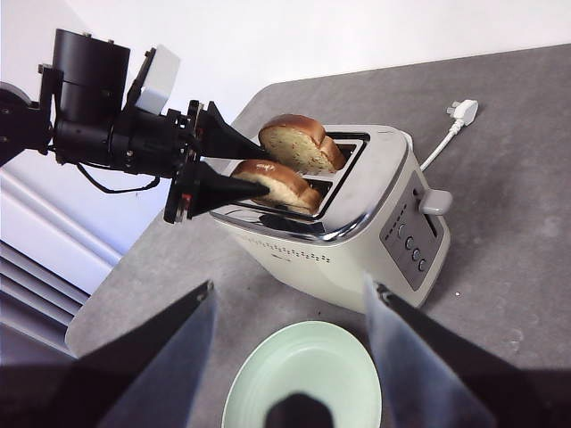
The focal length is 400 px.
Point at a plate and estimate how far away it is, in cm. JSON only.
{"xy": [314, 358], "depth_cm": 50.0}
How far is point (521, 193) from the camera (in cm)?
49.5
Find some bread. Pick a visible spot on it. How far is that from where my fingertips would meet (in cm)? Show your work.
Where the fingertips would meet: at (292, 290), depth ≈ 13.4 cm
Bread: at (290, 191), depth ≈ 39.5 cm
Forward = object depth − fingertip depth = 39.5 − 13.4 = 26.1 cm
Right of the fingertips ≈ -0.2 cm
Down from the fingertips ≈ -4.7 cm
Distance = √(forward² + right² + down²) = √(26.1² + (-0.2)² + (-4.7)²) = 26.5 cm
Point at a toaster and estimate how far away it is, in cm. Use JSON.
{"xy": [377, 225], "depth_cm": 36.5}
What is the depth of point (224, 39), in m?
1.075
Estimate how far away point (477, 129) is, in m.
0.599
